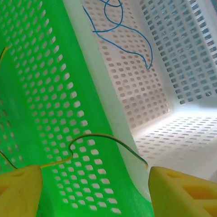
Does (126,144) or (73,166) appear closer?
(126,144)

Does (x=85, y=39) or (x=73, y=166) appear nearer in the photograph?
(x=85, y=39)

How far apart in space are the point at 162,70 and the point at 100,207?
0.267 meters

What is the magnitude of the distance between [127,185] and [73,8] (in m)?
0.121

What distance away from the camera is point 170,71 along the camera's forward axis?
0.330 metres

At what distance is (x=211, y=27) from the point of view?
0.284 metres

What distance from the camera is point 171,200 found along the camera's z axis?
0.071 metres

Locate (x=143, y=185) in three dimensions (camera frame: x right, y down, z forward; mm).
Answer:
(22, 48, 113)

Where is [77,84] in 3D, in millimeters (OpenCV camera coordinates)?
(-21, -16, 119)

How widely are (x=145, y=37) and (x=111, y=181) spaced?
28.4 centimetres

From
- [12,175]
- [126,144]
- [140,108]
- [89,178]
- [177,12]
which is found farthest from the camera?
[177,12]

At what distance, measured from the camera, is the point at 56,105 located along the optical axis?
140mm

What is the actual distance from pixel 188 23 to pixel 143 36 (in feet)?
0.236

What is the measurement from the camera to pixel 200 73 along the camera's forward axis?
0.302 metres

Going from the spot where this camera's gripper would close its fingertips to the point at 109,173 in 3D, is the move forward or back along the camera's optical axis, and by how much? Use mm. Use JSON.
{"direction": "forward", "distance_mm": 26}

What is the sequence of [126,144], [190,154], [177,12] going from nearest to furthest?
1. [126,144]
2. [190,154]
3. [177,12]

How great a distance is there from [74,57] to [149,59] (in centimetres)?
23.6

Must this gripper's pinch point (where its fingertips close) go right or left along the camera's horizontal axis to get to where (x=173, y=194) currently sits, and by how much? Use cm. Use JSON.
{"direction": "right", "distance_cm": 3.1}

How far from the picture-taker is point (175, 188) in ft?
0.227

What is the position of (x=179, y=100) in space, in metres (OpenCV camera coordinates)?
(0.125, -0.015, 0.326)

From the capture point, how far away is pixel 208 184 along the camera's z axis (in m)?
0.074

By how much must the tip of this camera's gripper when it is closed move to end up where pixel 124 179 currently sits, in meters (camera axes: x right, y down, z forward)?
(0.017, 0.010, 0.020)

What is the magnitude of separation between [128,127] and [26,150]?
0.108 meters

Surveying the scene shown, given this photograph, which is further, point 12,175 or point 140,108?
point 140,108

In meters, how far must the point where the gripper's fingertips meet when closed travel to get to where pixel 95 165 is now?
0.034

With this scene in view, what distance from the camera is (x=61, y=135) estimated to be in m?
0.145

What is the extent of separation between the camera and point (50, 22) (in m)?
0.123
